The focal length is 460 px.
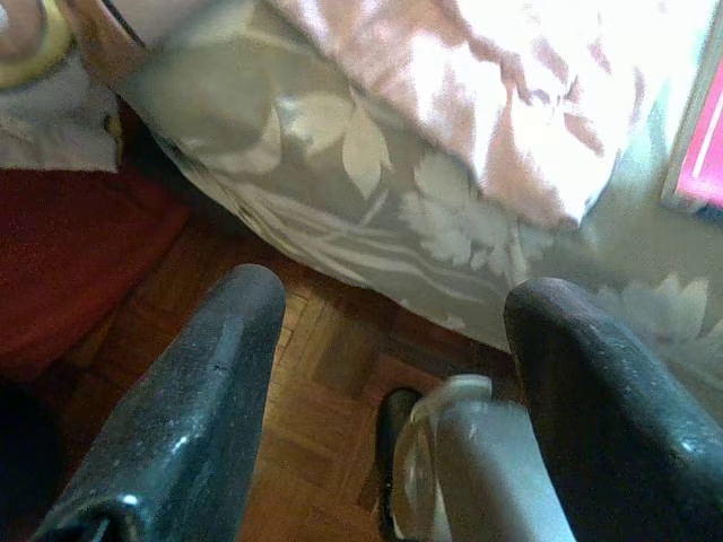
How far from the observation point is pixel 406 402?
0.615m

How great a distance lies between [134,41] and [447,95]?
0.170m

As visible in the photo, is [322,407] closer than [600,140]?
No

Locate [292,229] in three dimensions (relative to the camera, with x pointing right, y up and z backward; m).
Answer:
(-0.054, 0.034, -0.350)

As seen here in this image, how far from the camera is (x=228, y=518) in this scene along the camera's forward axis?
0.066m

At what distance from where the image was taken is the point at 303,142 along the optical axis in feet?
0.907

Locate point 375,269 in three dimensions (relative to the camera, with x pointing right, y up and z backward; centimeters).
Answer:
(1.0, 0.4, -35.7)

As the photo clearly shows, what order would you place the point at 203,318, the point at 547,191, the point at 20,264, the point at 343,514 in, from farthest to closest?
the point at 343,514
the point at 20,264
the point at 547,191
the point at 203,318

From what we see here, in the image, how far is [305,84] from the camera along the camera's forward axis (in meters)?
0.259

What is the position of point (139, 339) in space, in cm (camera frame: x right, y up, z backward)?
(-31.5, -9.1, -64.2)

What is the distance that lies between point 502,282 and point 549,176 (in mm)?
99

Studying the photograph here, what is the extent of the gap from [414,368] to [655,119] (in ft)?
1.506

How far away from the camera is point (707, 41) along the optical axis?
244 millimetres

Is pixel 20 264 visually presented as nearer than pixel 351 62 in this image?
No

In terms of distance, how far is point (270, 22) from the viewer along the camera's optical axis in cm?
24.8

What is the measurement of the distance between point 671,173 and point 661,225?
0.029 meters

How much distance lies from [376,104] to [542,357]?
0.199m

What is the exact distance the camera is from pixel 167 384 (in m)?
0.060

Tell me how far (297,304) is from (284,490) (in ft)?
0.837

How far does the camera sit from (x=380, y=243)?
0.324 m

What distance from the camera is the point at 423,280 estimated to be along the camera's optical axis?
13.64 inches

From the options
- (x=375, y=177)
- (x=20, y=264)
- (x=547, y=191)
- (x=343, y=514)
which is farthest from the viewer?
(x=343, y=514)

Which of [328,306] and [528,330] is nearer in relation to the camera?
[528,330]
